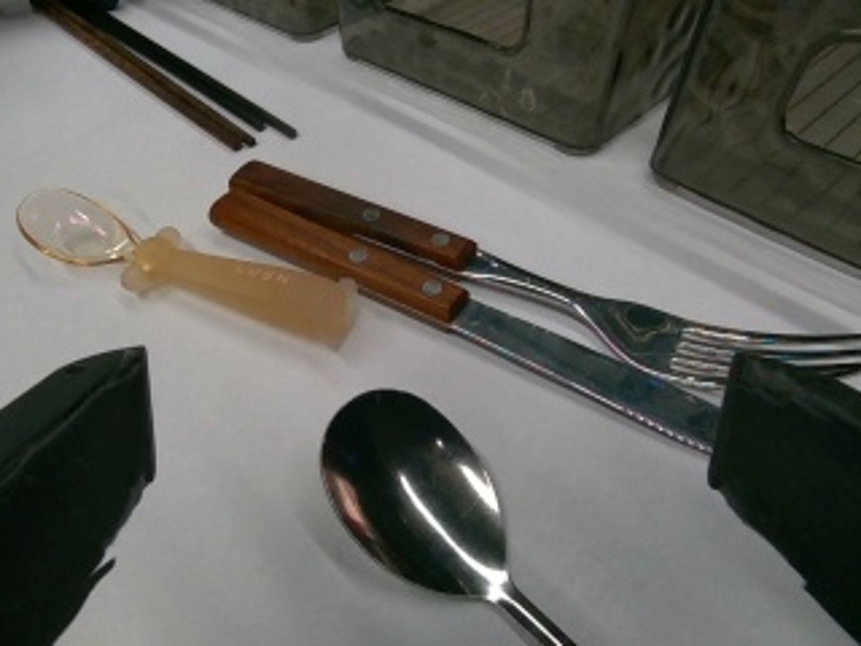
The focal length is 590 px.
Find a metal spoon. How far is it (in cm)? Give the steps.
Position in the image: (413, 491)
Edge pixels: (402, 576), (496, 491)
Apparent size = sqrt((496 - 402)**2 + (576 - 491)**2) = 127 px
True size ~ 2.9 cm
Distance from the camera = focal length * true size / apparent size = 590 * 2.9 / 127 = 13.5 cm
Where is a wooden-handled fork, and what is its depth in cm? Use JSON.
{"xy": [552, 289], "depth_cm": 17.7}
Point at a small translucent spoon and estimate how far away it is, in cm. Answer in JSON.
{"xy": [205, 270], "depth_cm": 18.6}
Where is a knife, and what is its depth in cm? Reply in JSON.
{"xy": [447, 305], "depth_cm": 17.0}
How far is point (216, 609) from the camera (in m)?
0.128
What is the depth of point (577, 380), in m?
0.157
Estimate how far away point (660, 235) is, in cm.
19.2
